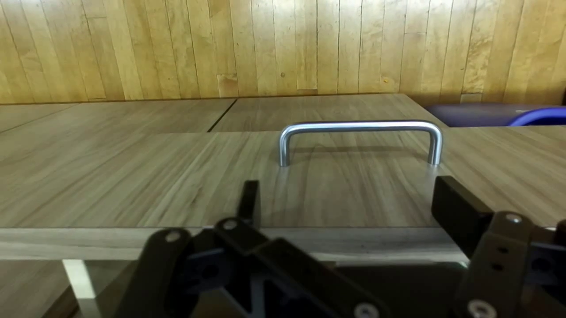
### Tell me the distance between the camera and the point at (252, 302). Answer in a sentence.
The distance from the camera to the point at (252, 302) comes out to 10.1 cm.

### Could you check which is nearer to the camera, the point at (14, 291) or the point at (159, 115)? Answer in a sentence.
In the comparison between the point at (14, 291) and the point at (159, 115), the closer to the camera is the point at (14, 291).

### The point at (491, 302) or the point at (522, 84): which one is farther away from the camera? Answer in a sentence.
Ranking the point at (491, 302) and the point at (522, 84) by depth, the farther comes out as the point at (522, 84).

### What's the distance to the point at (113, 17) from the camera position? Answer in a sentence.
The point at (113, 17) is at a depth of 87.1 cm.

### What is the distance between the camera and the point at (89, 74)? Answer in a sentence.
The image puts the point at (89, 74) at a depth of 94.5 cm.

